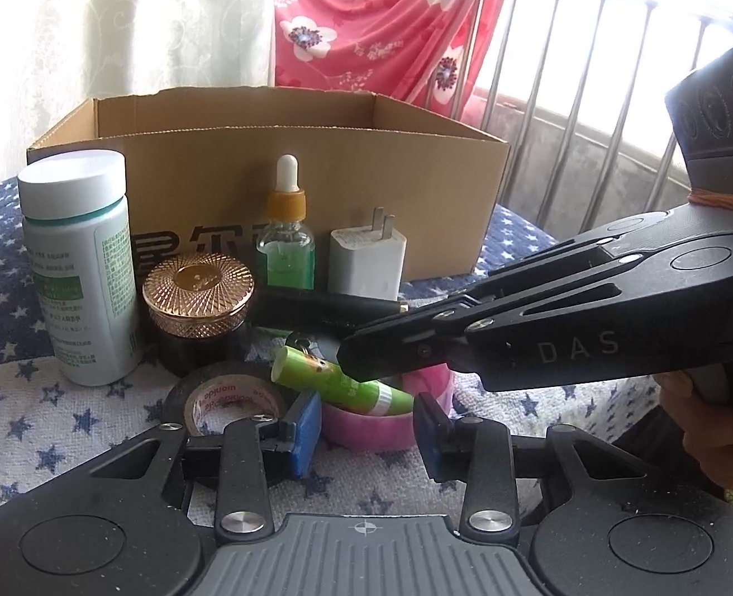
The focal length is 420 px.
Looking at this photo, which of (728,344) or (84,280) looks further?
(84,280)

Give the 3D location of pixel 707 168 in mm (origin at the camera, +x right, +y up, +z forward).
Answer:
(119, 46, 106)

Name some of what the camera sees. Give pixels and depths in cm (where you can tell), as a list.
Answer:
- stick (333, 382): 15.1 cm
- black tape roll (224, 396): 17.8 cm
- pink tape roll (372, 424): 16.0 cm
- star-print cloth (3, 421)

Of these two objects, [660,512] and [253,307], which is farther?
[253,307]

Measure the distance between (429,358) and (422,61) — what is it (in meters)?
1.319

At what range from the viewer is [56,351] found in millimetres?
158

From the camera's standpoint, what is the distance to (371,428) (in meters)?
0.160

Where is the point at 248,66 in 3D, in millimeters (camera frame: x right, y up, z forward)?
(-330, 649, 1020)

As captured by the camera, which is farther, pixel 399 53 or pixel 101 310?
pixel 399 53

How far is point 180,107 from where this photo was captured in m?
0.331

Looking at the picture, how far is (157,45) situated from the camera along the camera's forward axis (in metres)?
0.794

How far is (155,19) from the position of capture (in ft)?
2.424

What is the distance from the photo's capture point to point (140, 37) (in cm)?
71.2

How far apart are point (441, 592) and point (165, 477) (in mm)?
56

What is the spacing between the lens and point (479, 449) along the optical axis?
0.281ft

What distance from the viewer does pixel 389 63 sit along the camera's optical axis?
4.028 ft

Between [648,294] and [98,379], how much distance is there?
0.210 metres

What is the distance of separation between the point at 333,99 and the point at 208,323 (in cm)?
30.9
